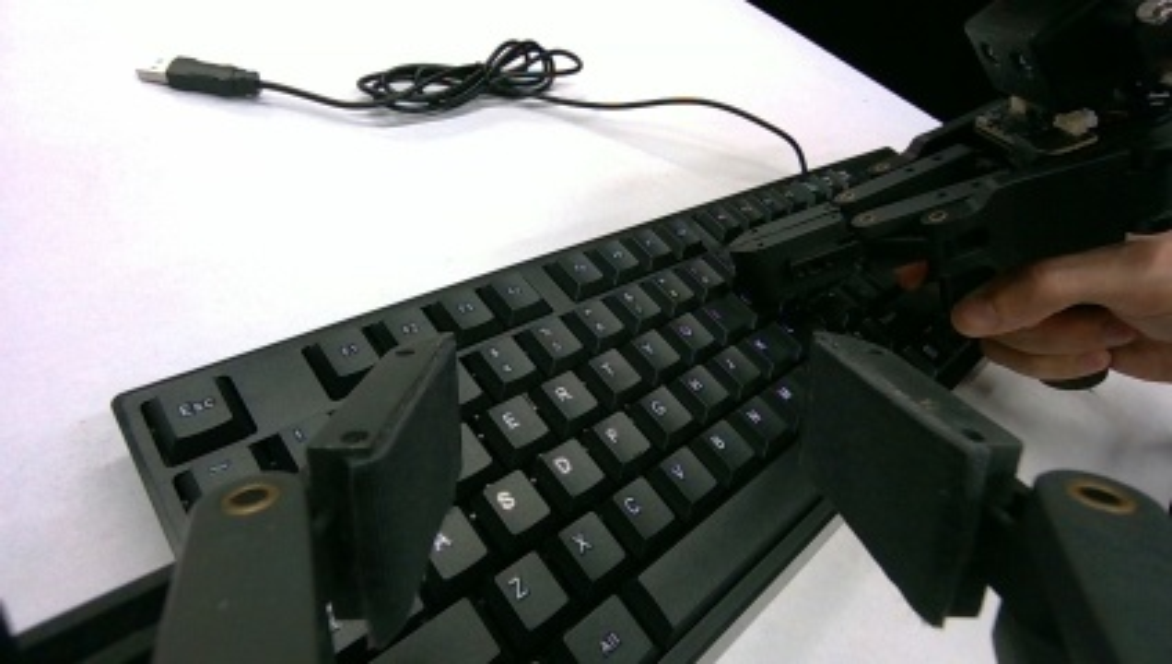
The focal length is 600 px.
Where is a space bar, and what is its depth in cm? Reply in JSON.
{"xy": [700, 565], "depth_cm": 15.5}
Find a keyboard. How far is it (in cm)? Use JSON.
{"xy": [639, 507], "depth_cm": 15.9}
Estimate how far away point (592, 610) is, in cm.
13.9
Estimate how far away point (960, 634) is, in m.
0.183
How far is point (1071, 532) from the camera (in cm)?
5.9
